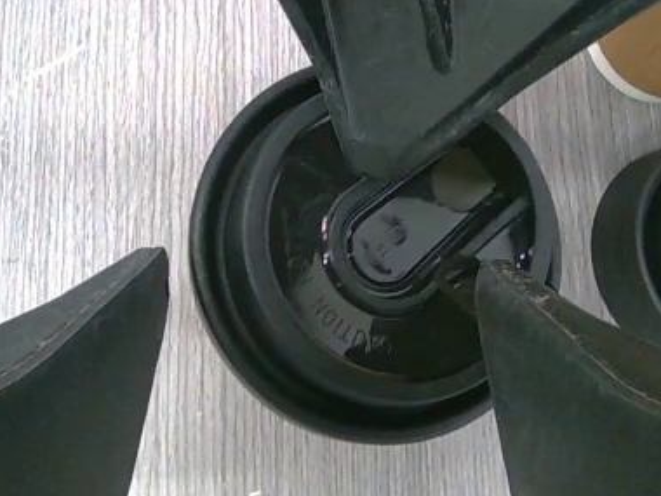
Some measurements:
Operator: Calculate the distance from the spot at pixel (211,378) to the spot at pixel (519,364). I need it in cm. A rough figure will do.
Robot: 15 centimetres
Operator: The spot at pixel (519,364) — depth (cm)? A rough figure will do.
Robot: 12 centimetres
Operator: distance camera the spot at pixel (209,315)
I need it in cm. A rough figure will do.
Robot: 14 centimetres
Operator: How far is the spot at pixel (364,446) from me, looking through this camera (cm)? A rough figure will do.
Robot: 25 centimetres
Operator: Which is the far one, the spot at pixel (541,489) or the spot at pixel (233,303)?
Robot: the spot at pixel (233,303)
